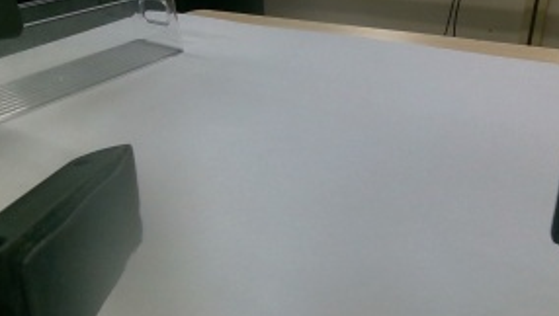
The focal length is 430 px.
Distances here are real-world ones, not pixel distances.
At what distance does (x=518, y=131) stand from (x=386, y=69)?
0.486ft

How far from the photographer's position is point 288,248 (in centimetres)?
21.7

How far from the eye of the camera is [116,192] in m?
0.083

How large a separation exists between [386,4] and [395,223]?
1.475m

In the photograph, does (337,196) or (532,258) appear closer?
(532,258)

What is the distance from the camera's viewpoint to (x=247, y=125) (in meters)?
0.331

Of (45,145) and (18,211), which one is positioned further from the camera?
(45,145)

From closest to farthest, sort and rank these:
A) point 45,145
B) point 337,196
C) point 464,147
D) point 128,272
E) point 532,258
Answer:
point 532,258
point 128,272
point 337,196
point 464,147
point 45,145

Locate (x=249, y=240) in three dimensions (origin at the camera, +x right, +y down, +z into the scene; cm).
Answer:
(-1.5, 4.3, 22.5)

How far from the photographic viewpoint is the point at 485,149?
0.885ft

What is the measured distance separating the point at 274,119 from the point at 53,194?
267 mm

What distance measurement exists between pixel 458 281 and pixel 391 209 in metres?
0.055

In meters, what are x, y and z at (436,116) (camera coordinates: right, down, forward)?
(0.119, -0.032, 0.312)

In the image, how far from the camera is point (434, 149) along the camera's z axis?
0.907 ft

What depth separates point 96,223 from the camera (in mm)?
76

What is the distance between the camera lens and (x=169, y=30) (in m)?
0.469

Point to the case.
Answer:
[55,80]

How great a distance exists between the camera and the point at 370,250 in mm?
210
